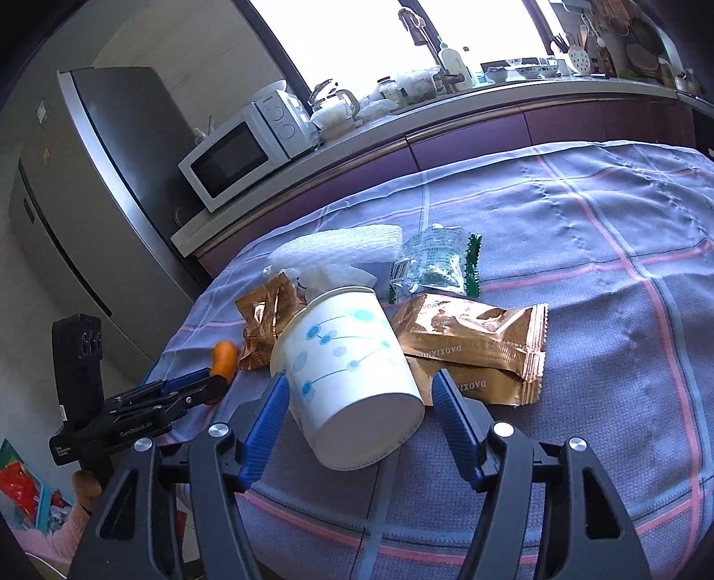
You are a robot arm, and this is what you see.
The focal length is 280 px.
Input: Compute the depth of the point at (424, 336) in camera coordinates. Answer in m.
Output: about 0.146 metres
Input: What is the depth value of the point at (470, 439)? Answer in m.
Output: about 0.071 metres
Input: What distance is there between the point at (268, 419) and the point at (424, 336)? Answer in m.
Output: about 0.092 metres
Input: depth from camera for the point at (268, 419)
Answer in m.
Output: about 0.088 metres
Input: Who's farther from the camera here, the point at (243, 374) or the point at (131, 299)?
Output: the point at (131, 299)
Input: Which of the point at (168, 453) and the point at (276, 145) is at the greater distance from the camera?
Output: the point at (276, 145)
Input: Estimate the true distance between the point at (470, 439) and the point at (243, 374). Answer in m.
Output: about 0.209 metres
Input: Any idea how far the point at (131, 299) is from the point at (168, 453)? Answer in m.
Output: about 1.042 metres
